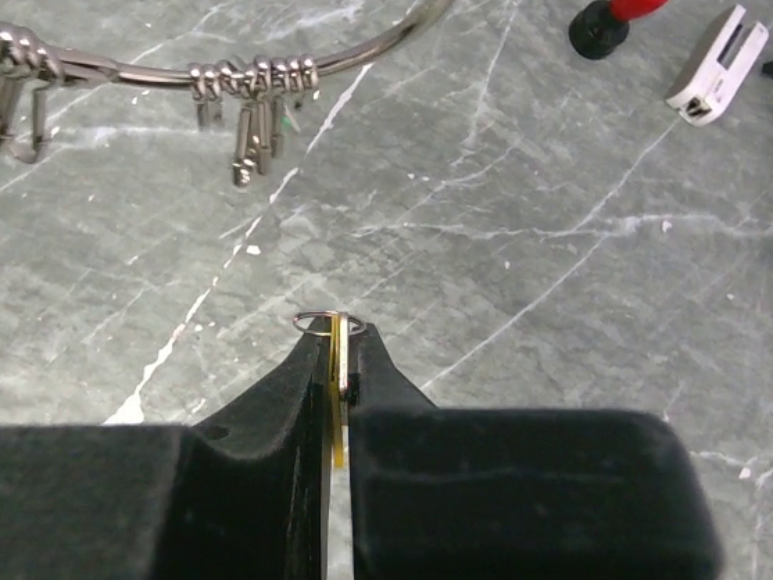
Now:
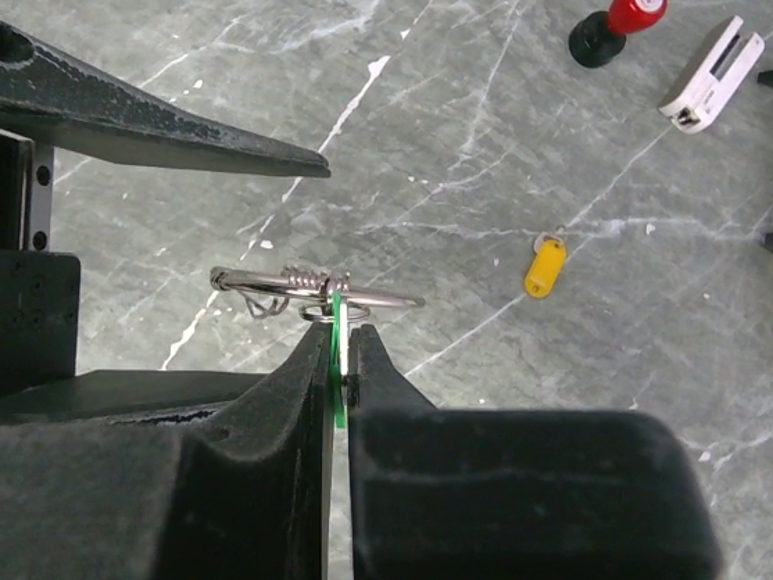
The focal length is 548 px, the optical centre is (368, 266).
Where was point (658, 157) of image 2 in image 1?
[669, 151]
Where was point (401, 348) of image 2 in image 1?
[409, 363]
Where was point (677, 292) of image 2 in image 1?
[700, 293]
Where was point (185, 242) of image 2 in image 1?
[160, 248]
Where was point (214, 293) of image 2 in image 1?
[194, 306]
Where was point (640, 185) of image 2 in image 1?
[652, 180]
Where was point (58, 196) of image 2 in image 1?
[13, 199]
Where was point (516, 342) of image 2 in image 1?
[534, 352]
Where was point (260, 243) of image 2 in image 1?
[246, 248]
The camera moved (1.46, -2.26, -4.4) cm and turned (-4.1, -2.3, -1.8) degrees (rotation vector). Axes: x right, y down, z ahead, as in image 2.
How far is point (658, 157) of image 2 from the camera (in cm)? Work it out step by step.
Same point in image 1: (669, 151)
Lens distortion: small
With the camera's turn undone = (669, 151) rotated by (4.1, 2.3, 1.8) degrees = (708, 116)
Disparity in x = 708 - 658 = 50 px
Pixels from centre = 708 - 368 = 340 px
Depth = (focal length * move right - pixels from centre * move ahead) / disparity = (548 * 1.46 - 340 * (-4.4)) / 50 = (800.08 - (-1496)) / 50 = 2296.08 / 50 = 45.9 cm
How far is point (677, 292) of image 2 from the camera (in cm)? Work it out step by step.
Same point in image 1: (700, 293)
Lens distortion: small
With the camera's turn undone = (700, 293) rotated by (4.1, 2.3, 1.8) degrees = (730, 265)
Disparity in x = 730 - 677 = 53 px
Pixels from centre = 730 - 368 = 362 px
Depth = (focal length * move right - pixels from centre * move ahead) / disparity = (548 * 1.46 - 362 * (-4.4)) / 53 = (800.08 - (-1592.8)) / 53 = 2392.88 / 53 = 45.1 cm
